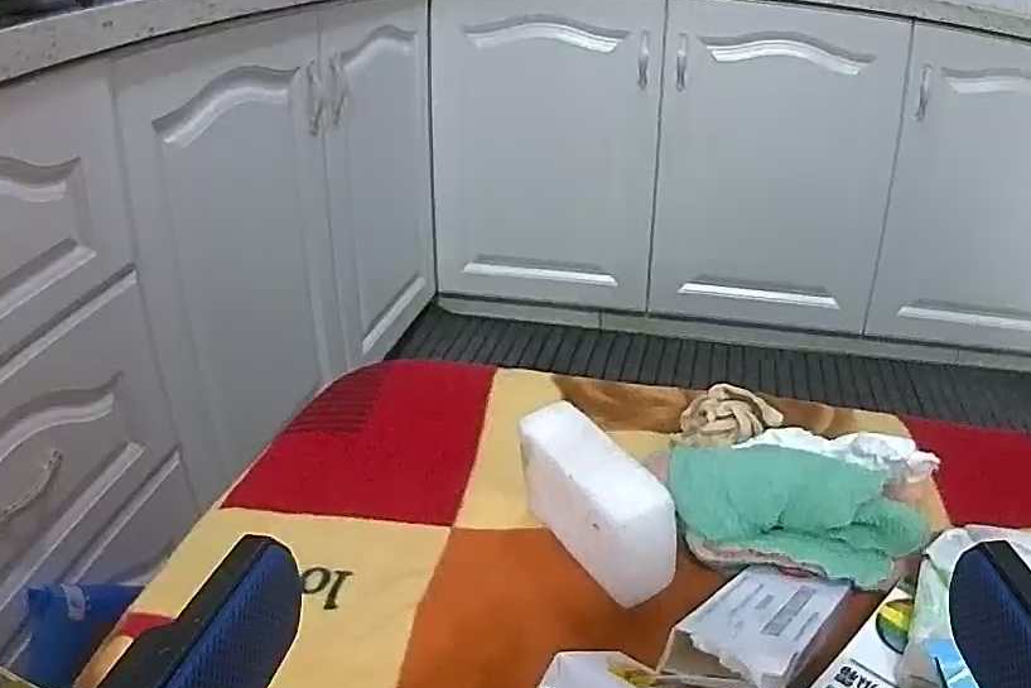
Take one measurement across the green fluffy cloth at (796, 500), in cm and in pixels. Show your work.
Real span: about 4.6 cm
Edges: (782, 557), (809, 453)
Span in pixels = sqrt((809 - 782)^2 + (557 - 453)^2) = 107 px
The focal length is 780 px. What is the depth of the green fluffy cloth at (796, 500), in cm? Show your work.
Distance = focal length * real span / span in pixels = 780 * 4.6 / 107 = 33.5 cm
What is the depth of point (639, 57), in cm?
138.0
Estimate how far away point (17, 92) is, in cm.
46.2
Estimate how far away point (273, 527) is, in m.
0.358
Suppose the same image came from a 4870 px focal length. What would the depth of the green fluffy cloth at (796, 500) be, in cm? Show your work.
Distance = focal length * real span / span in pixels = 4870 * 4.6 / 107 = 209.4 cm
